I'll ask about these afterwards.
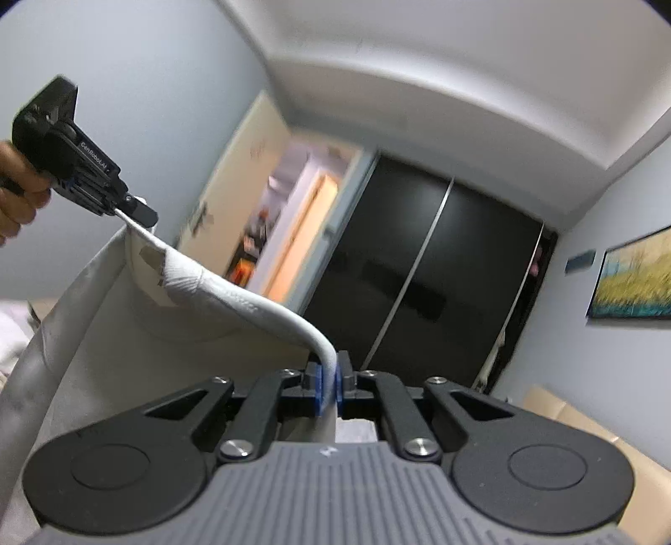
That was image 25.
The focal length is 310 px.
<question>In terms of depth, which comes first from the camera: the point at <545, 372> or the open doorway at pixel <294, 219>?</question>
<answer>the point at <545, 372></answer>
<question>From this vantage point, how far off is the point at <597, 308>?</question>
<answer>about 1.1 m</answer>
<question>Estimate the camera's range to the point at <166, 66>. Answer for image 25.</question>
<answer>about 1.4 m</answer>
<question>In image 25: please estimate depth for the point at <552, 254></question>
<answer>about 2.1 m</answer>
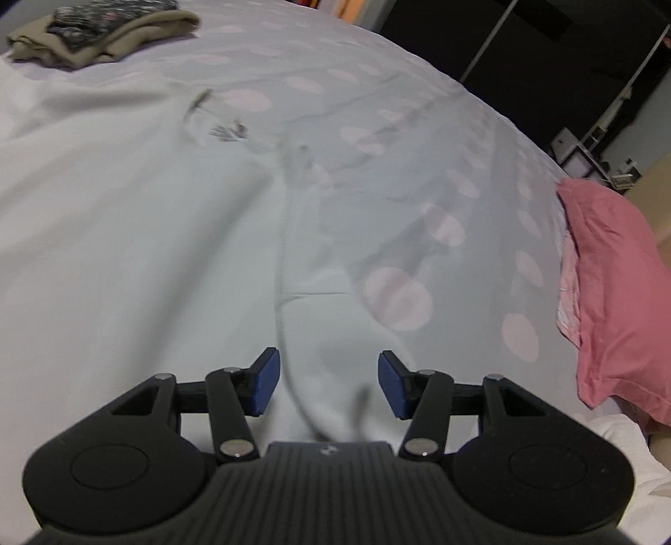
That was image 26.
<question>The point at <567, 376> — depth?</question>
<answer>about 0.3 m</answer>
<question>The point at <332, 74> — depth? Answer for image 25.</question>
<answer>about 1.9 m</answer>
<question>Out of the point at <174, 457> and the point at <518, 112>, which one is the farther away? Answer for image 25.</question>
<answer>the point at <518, 112></answer>
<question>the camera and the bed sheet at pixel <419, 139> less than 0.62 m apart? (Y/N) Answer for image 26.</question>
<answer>Y</answer>
